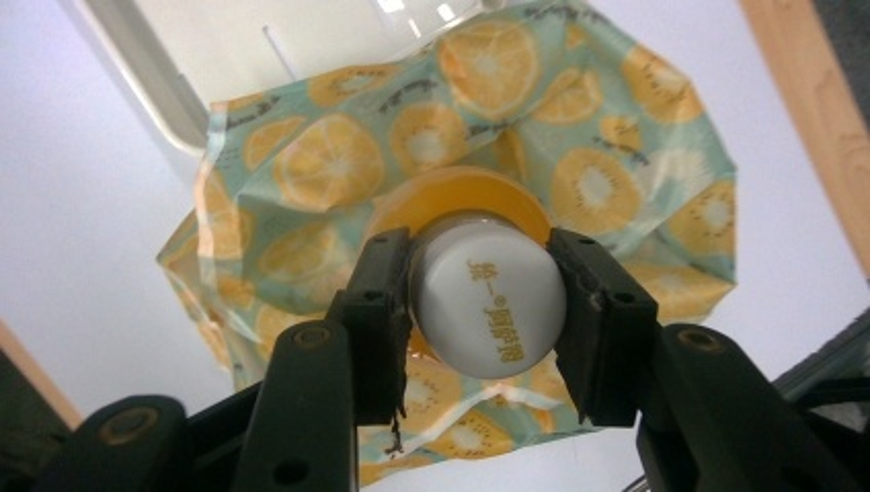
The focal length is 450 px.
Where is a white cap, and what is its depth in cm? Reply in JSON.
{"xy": [489, 312], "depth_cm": 8.9}
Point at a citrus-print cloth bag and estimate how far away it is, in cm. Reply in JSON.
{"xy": [339, 162], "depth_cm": 18.8}
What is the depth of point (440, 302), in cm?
8.8
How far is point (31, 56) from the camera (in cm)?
24.3
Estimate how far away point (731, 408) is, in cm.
5.6
